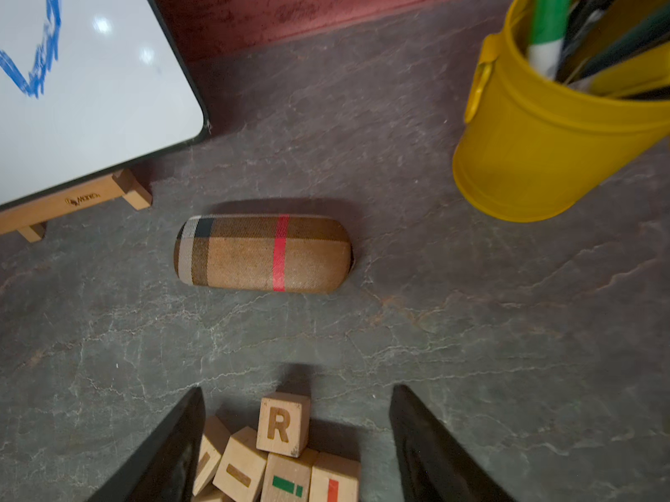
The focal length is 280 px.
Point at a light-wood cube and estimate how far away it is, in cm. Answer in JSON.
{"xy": [239, 475], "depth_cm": 19.0}
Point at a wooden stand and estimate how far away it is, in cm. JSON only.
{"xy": [27, 216], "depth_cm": 29.4}
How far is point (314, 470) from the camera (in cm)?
18.0
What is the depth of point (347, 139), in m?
0.28
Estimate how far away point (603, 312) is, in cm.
18.8
